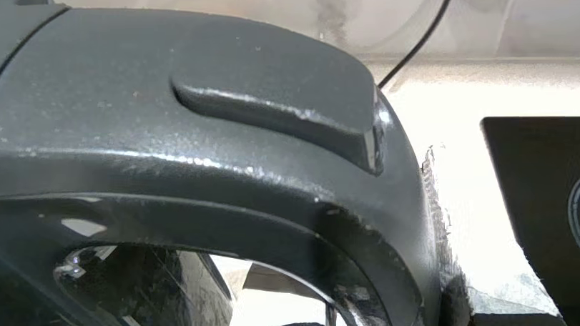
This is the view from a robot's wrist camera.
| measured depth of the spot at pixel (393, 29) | 56.4 centimetres |
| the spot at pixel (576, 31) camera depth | 54.9 centimetres |
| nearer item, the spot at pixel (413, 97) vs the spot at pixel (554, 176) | the spot at pixel (554, 176) |
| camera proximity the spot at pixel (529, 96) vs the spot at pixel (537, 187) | the spot at pixel (537, 187) |
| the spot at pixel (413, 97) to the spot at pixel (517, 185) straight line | 17.9 centimetres |
